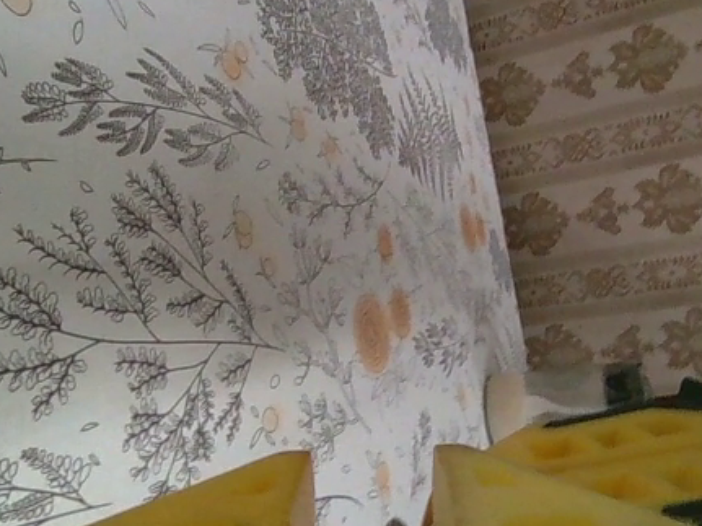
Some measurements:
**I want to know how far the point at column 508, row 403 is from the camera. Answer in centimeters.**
46.0 centimeters

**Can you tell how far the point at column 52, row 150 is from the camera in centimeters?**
15.8 centimeters

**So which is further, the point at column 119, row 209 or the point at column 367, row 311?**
the point at column 367, row 311

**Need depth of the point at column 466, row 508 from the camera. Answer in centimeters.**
7.2 centimeters

